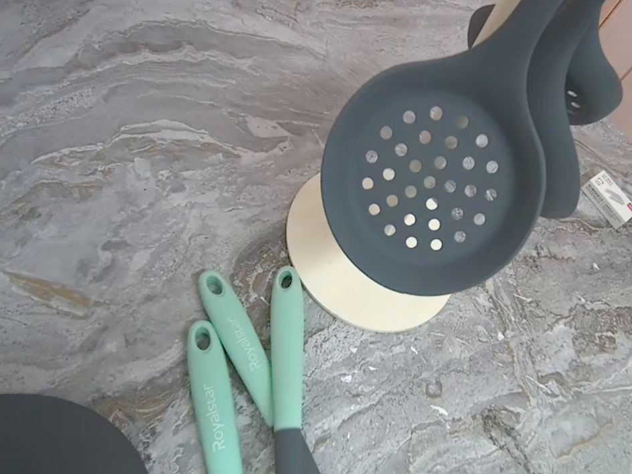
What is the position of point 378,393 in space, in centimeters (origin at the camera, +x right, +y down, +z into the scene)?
(4.3, 9.8, 29.6)

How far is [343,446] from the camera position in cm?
27.7

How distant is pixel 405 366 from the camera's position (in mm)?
309

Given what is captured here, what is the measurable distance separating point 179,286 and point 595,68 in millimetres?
272

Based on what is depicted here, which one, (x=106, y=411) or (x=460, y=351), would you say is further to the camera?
(x=460, y=351)

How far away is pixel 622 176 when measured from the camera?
0.462 m

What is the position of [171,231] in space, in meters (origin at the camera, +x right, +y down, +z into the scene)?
(-0.093, -0.003, 0.325)

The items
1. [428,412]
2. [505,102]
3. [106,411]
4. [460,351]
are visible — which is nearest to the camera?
[505,102]

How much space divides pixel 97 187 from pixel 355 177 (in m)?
0.194

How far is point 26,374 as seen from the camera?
269 mm

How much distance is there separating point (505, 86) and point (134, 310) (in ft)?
0.790

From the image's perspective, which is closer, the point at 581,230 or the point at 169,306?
the point at 169,306

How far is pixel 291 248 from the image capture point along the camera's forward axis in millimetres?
330

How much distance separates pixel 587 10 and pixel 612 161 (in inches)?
14.84

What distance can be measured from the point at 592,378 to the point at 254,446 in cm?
26.5

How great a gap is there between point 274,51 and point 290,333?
0.258 meters

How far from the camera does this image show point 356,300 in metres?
0.321

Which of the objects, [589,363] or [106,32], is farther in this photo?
[106,32]

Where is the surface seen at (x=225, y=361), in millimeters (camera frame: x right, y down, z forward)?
(-51, 70, 282)

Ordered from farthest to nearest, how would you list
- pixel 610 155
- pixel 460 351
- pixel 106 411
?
pixel 610 155
pixel 460 351
pixel 106 411

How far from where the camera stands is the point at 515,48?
169 mm

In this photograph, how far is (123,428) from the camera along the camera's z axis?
26.4 centimetres

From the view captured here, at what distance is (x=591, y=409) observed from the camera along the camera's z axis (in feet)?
1.039
